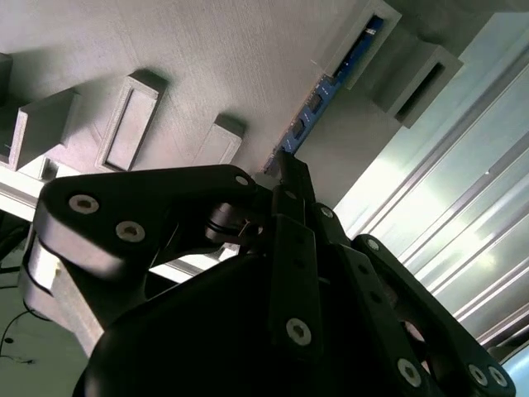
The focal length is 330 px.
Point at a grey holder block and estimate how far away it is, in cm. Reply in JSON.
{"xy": [144, 88], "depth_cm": 16.0}
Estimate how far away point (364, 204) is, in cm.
21.2
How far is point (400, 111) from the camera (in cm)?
15.6
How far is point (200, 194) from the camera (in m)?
0.101
